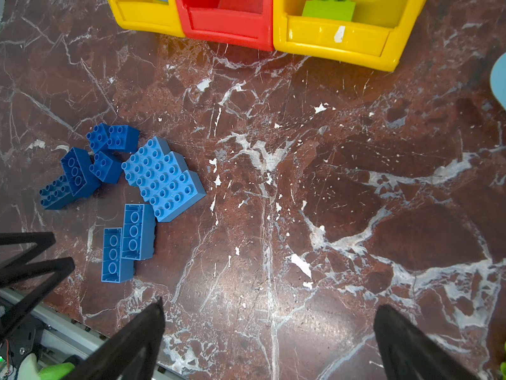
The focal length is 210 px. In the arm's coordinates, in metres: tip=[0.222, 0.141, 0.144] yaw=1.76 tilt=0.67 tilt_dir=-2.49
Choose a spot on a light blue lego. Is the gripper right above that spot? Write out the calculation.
Light blue lego: pixel (117, 269)
Where the gripper would land: (307, 259)
Offset right in the image ≈ -0.238 m
Offset up in the image ≈ -0.022 m
Image right, in the arm's axes = (cos(yaw), sin(yaw)) = (cos(1.76), sin(1.76)) = (-0.188, 0.982)
Image up, in the arm's axes = (-sin(yaw), cos(yaw)) = (-0.982, -0.188)
Move = offset right × image right + offset up × image up = -0.238 × (-0.188, 0.982) + (-0.022) × (-0.982, -0.188) = (0.066, -0.230) m
Target = tip + move = (0.222, 0.141) + (0.066, -0.230) = (0.288, -0.089) m
Length of the move = √(0.066² + (-0.230)²) = 0.239 m
Lined up (within 0.02 m)? 0.239 ≥ 0.02, so no
